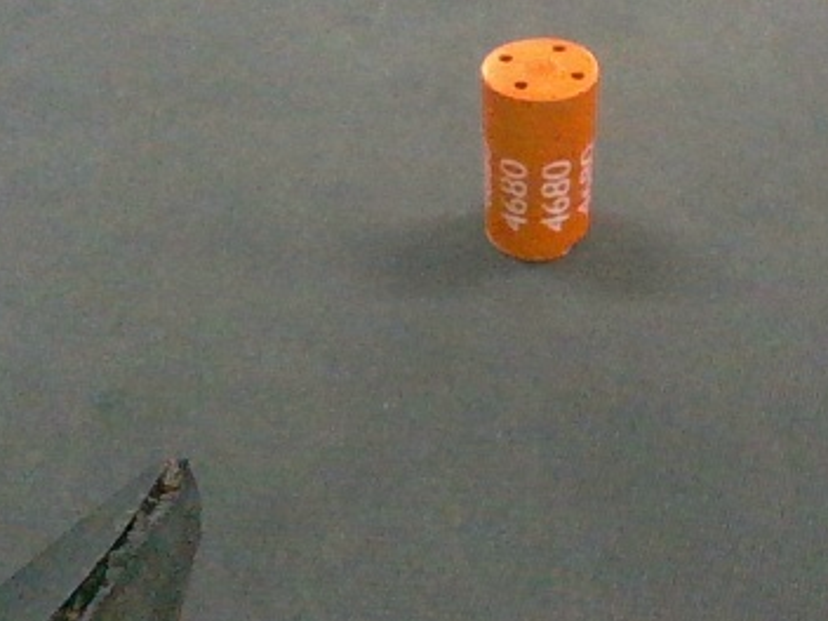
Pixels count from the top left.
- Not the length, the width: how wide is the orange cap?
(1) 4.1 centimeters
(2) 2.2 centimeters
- 1
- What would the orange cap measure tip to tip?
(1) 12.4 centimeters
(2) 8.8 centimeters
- 2
